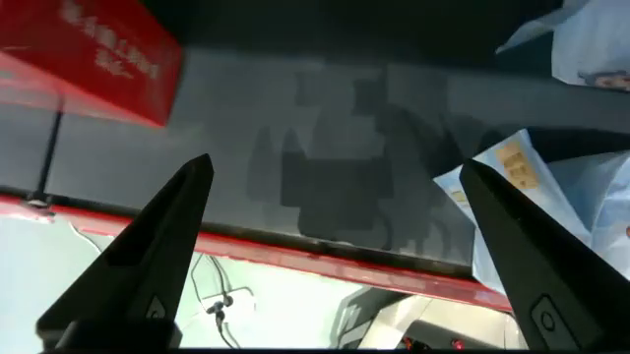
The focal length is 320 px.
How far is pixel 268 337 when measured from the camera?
1192mm

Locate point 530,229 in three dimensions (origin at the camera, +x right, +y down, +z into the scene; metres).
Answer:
(0.060, 0.012, 0.087)

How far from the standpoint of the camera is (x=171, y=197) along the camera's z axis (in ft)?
0.34

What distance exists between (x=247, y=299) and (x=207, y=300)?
5.92 inches

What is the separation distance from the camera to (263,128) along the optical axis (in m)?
0.23

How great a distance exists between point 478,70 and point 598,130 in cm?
8.5

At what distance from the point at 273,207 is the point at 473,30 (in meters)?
0.19

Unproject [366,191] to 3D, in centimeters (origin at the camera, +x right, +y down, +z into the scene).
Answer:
(3.8, 0.5, 22.3)

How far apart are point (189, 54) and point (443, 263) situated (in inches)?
9.44

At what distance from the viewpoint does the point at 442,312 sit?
88.0 cm

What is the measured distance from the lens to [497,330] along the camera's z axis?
2.788 ft

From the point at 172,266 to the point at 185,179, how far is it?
30 millimetres

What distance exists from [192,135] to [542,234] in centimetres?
22.1

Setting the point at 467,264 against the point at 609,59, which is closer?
the point at 609,59

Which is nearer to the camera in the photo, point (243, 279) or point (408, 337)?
point (408, 337)

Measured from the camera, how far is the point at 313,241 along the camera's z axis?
0.733 ft

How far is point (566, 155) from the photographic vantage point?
211mm

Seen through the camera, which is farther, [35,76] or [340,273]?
[340,273]

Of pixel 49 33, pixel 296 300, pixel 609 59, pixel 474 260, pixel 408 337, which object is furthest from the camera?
pixel 296 300

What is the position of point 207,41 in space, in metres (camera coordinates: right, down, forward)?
(-0.080, -0.110, 0.248)

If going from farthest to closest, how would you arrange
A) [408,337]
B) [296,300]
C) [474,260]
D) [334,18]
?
[296,300] → [408,337] → [334,18] → [474,260]

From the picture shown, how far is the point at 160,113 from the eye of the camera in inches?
9.30

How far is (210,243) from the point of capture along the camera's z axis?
0.23 m
